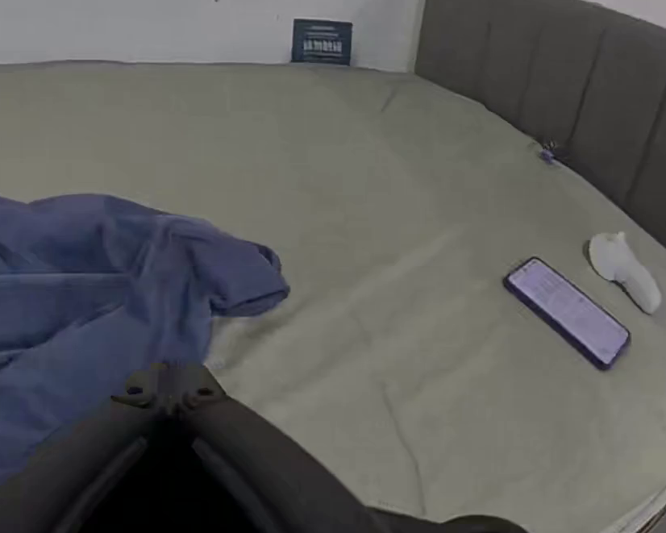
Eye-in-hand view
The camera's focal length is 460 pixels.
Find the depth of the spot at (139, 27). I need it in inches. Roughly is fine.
39 in.
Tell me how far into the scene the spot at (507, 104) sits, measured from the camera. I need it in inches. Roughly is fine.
Somewhere near 35 in.
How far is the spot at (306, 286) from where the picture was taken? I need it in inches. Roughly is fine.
Somewhere near 18 in.
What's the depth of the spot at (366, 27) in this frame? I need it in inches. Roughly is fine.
It's roughly 48 in from the lens.
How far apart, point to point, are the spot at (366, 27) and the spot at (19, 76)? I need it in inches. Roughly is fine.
That's roughly 38 in.
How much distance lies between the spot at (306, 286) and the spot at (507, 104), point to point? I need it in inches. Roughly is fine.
About 27 in, straight-line.
